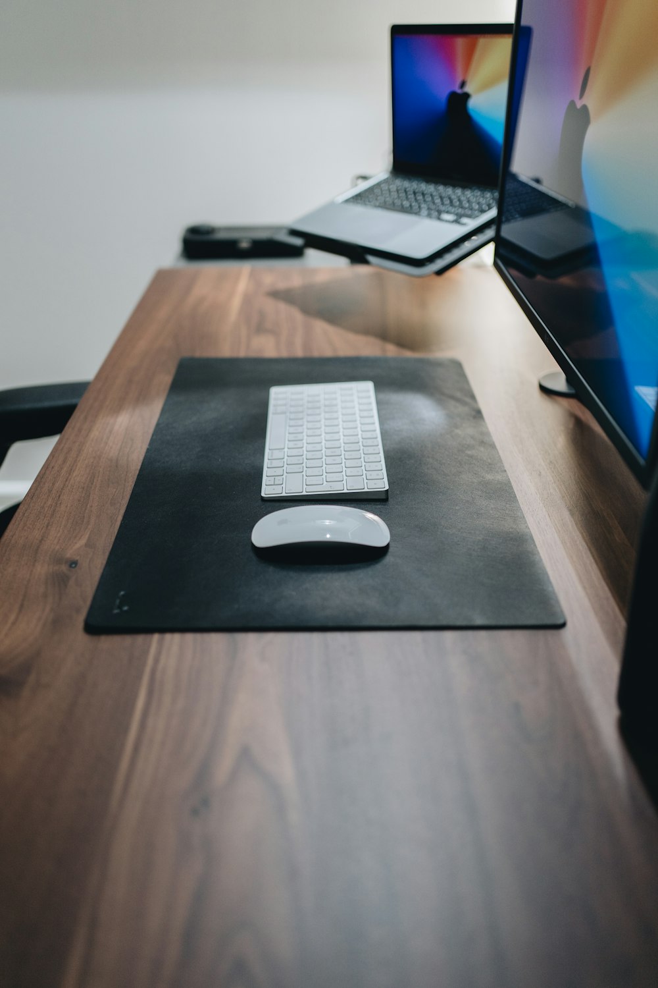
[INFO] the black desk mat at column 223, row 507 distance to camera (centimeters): 90.9
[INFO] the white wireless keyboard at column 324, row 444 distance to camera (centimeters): 97.9
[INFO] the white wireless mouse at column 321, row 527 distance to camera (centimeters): 84.5
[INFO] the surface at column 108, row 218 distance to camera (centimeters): 189.3
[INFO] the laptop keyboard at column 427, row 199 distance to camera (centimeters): 142.4
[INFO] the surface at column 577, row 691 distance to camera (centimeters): 75.2
